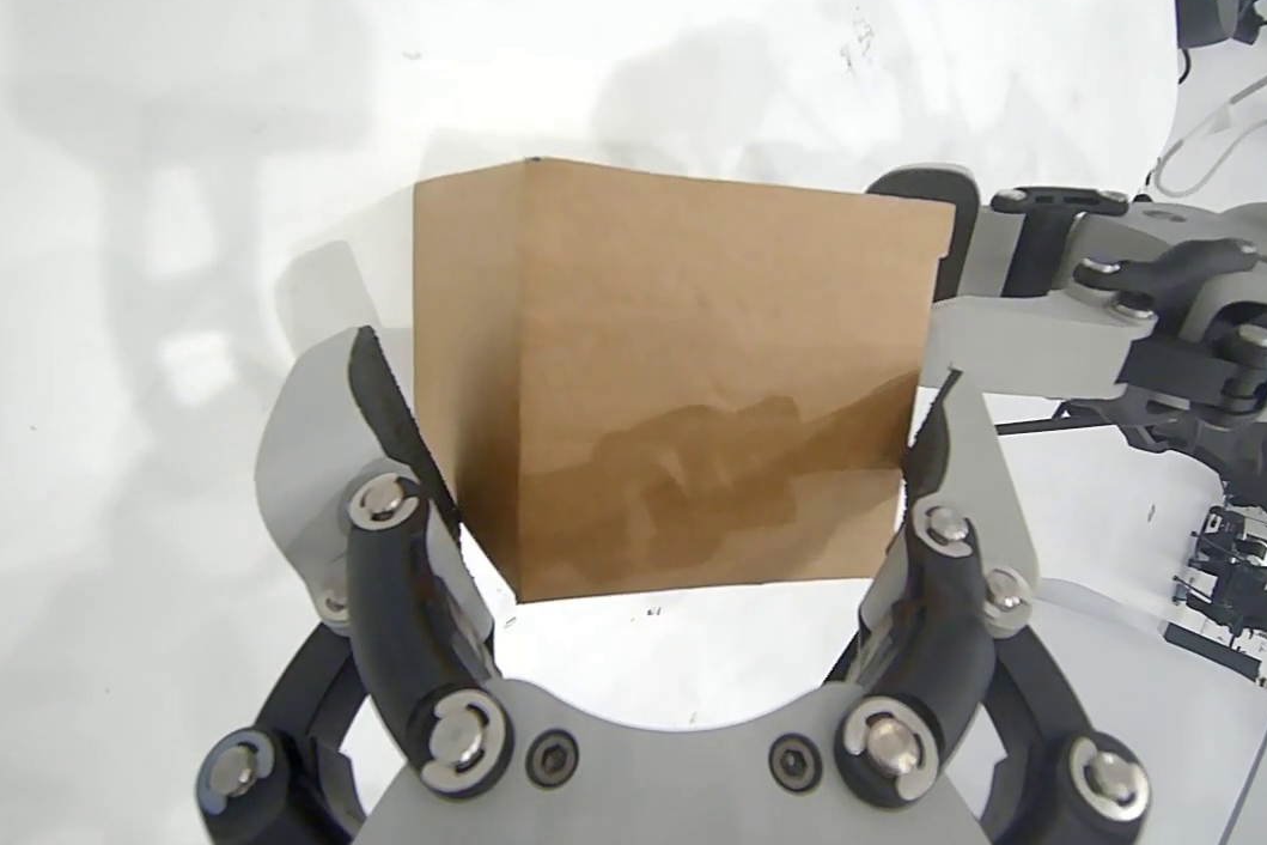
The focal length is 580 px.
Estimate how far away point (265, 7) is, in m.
0.126
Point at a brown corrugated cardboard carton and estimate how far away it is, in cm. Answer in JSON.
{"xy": [669, 380], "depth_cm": 10.2}
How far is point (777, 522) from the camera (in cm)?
11.6
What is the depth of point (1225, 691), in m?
0.333
